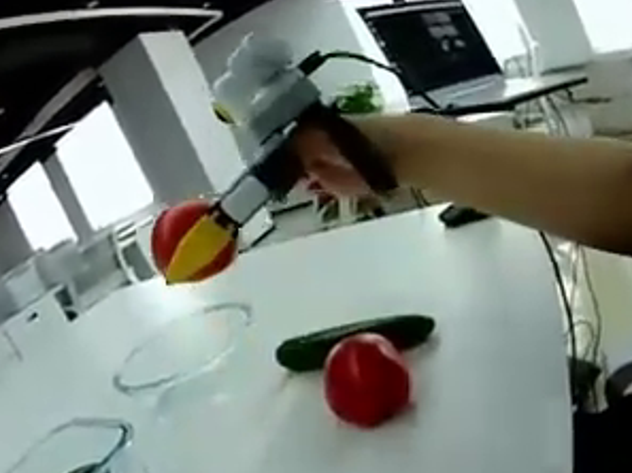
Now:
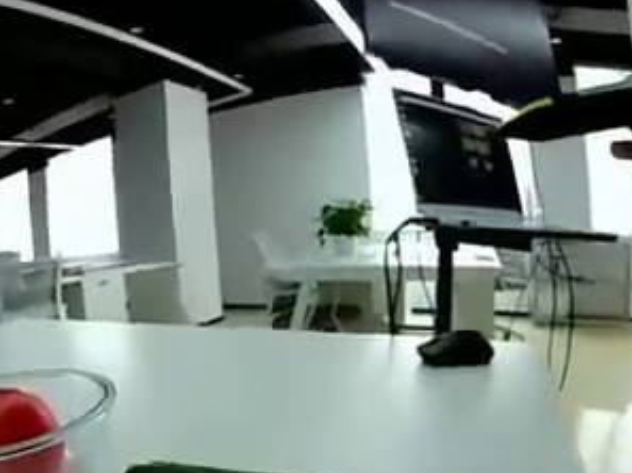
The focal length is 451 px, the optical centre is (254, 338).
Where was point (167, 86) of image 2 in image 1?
[142, 38]
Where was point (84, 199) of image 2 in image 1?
[103, 164]
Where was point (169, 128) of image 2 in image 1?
[159, 73]
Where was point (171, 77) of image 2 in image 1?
[143, 29]
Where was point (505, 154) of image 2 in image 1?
[472, 29]
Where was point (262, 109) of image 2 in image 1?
[240, 25]
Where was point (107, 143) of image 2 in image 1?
[106, 108]
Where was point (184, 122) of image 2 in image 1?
[171, 62]
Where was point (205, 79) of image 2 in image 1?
[175, 19]
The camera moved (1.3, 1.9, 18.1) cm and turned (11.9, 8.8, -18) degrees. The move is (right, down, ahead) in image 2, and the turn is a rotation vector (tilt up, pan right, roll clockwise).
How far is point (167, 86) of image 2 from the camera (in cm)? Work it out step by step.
Same point in image 1: (142, 38)
Lens distortion: too large to triangulate
Estimated depth: about 368.2 cm
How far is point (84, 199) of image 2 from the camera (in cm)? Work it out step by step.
Same point in image 1: (103, 164)
Lens distortion: too large to triangulate
Estimated depth: about 516.3 cm
